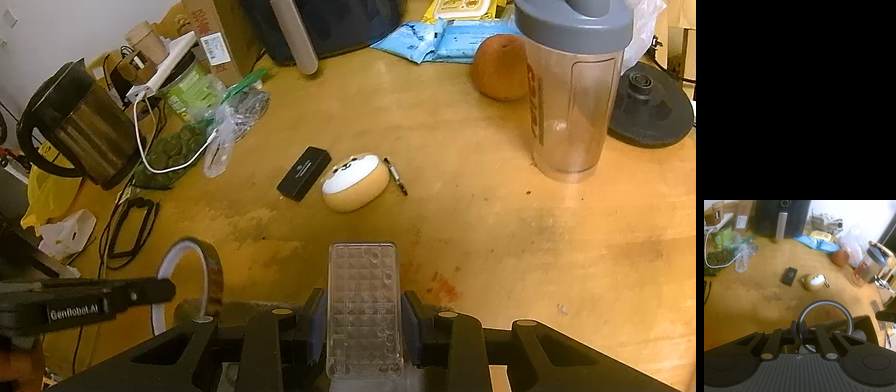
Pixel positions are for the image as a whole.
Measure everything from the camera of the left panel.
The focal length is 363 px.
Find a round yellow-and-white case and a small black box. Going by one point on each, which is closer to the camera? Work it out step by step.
Round yellow-and-white case: at (355, 188), depth ≈ 33.9 cm
Small black box: at (304, 174), depth ≈ 40.6 cm
Depths: 33.9 < 40.6
Closer to the camera: round yellow-and-white case
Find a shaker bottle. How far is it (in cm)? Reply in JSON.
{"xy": [569, 69], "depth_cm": 20.5}
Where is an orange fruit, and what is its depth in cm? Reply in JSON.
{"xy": [498, 67], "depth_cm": 35.2}
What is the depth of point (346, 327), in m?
0.118
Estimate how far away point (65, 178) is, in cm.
63.5
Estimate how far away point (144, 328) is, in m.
0.380
